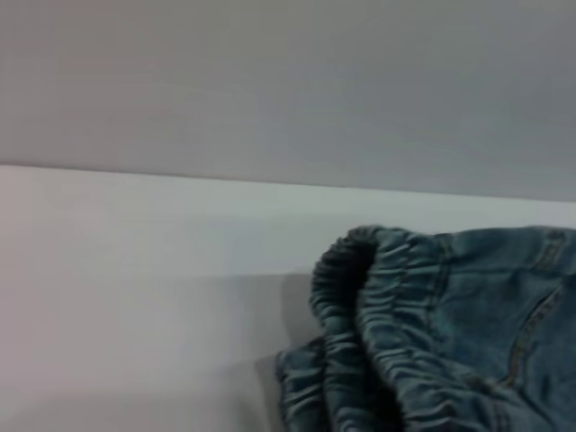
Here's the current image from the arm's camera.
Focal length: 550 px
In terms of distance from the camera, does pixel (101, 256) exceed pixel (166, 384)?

yes

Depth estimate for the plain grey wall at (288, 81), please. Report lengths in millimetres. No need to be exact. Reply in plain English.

The distance between the lens and the plain grey wall at (288, 81) is 285 mm.

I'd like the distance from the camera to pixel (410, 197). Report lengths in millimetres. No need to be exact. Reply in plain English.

Pixel (410, 197) lies at roughly 371 mm from the camera.

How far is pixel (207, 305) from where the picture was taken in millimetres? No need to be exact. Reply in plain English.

From the viewpoint of this photo, pixel (207, 305) is 259 mm away.

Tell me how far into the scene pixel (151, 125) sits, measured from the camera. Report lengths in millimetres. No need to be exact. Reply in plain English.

From where the picture was taken, pixel (151, 125) is about 290 mm away.

